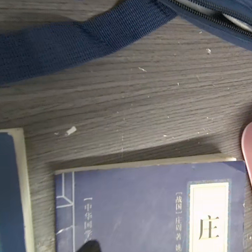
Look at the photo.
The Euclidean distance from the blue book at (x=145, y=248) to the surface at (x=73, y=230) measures 50 mm.
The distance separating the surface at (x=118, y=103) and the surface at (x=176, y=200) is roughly 77 mm.
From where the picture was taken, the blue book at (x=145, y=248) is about 169 mm away.
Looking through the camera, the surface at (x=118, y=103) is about 173 mm away.
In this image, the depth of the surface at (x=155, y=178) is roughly 166 mm.
